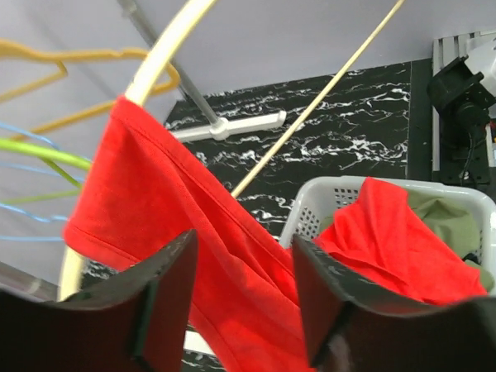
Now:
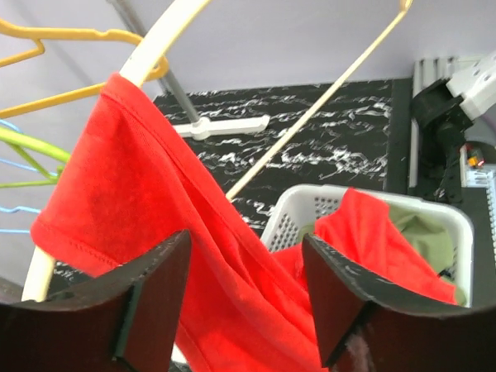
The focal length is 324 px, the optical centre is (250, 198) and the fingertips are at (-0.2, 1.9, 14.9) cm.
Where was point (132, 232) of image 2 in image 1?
[147, 231]
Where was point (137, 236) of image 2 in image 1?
[152, 234]
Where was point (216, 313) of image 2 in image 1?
[229, 301]
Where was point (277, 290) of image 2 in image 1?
[286, 276]
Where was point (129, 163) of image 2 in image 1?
[139, 171]
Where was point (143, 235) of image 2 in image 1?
[157, 233]
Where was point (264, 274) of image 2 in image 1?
[273, 261]
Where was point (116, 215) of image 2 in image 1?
[132, 217]
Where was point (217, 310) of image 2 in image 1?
[229, 298]
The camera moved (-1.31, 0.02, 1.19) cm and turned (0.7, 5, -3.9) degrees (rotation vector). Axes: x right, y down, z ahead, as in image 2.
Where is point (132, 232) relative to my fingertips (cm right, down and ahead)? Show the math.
In image 1: (147, 231)
Lens distortion: small
Without the rotation = (147, 231) rotated by (-0.7, -5, 3.9) degrees = (113, 228)
Shift in x = 113 - 132 = -19 px
Pixels from centre = 113 - 250 = -137 px
Depth = (focal length × move right - pixels from centre × move ahead) / shift = (324 × (-1.31) - (-137) × 1.19) / (-19) = (-424.44 - (-163.03)) / (-19) = -261.41 / (-19) = 13.8 cm
Right of the camera = (x - centre x) × depth / focal length = (132 - 250) × 13.8 / 324 = -5.0 cm
Down from the camera = (y - centre y) × depth / focal length = (232 - 198) × 13.8 / 324 = 1.4 cm
Offset = (right, down, depth) - fingertips = (-5.0, 1.4, 13.8) - (-0.2, 1.9, 14.9) = (-4.8, -0.5, -1.1) cm
Between the fingers? maybe
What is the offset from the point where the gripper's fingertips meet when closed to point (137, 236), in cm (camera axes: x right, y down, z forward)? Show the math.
In image 1: (152, 234)
Lens distortion: small
Without the rotation = (152, 234) rotated by (-0.7, -5, 3.9) degrees = (118, 231)
Shift in x = 118 - 137 = -19 px
Pixels from centre = 118 - 250 = -132 px
Depth = (focal length × move right - pixels from centre × move ahead) / shift = (324 × (-1.31) - (-132) × 1.19) / (-19) = (-424.44 - (-157.08)) / (-19) = -267.36 / (-19) = 14.1 cm
Right of the camera = (x - centre x) × depth / focal length = (137 - 250) × 14.1 / 324 = -4.9 cm
Down from the camera = (y - centre y) × depth / focal length = (236 - 198) × 14.1 / 324 = 1.7 cm
Offset = (right, down, depth) - fingertips = (-4.9, 1.7, 14.1) - (-0.2, 1.9, 14.9) = (-4.7, -0.2, -0.8) cm
Between the fingers? maybe
